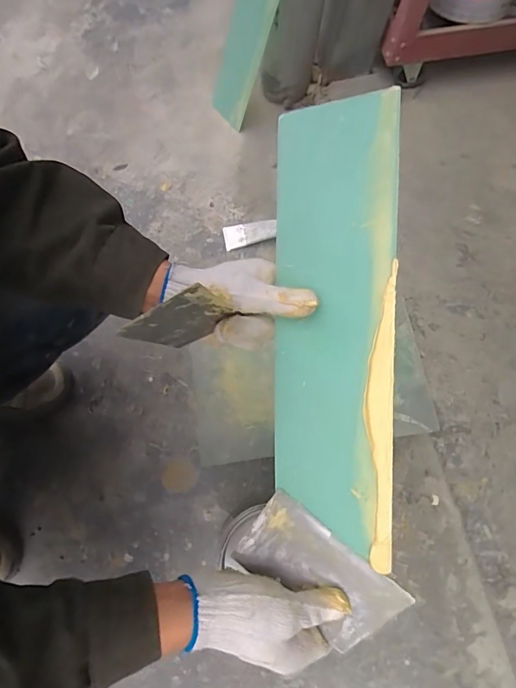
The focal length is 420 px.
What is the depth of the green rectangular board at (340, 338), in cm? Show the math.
Edge pixels: (388, 87), (379, 574)
Physical size ~ 41.9 cm
Size in the image = sqrt((388 - 379)**2 + (574 - 87)**2) = 487 px
Depth = focal length * physical size / size in the image = 420 * 41.9 / 487 = 36.1 cm
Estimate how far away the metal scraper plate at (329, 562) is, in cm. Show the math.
Edge pixels: (246, 514), (386, 623)
Physical size ~ 15.7 cm
Size in the image = sqrt((386 - 246)**2 + (623 - 514)**2) = 177 px
Depth = focal length * physical size / size in the image = 420 * 15.7 / 177 = 37.3 cm
